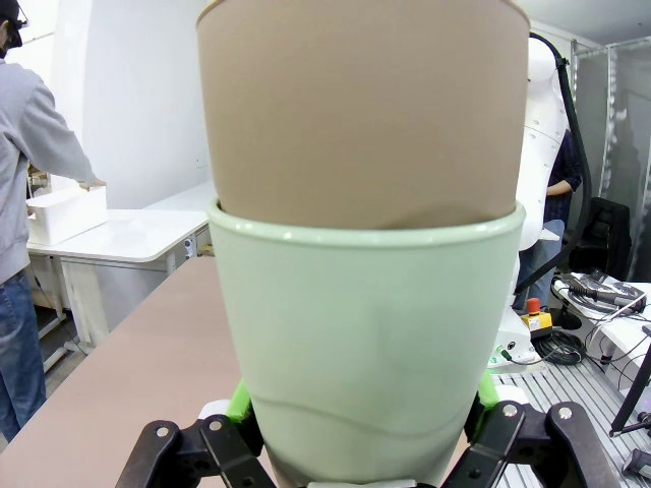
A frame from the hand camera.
[request] What distance is there between the spot at pixel column 141, row 337 and the white basket at column 66, row 216?
[reply] 82.2 centimeters
[request] which of the white basket at column 66, row 216 and the spot at pixel column 306, row 354 does the camera see from farther away
[reply] the white basket at column 66, row 216
[request] Guess how far the spot at pixel column 254, row 148 is from the lens.
[reply] 6.6 centimeters
[request] Camera distance of the spot at pixel column 222, row 214?
[reply] 7.5 centimeters
[request] What distance is the spot at pixel column 450, row 236 from the camera at?
[reply] 6.4 centimeters
[request] What's the z-distance of the spot at pixel column 141, row 337 from the camera?
[reply] 59.1 centimeters
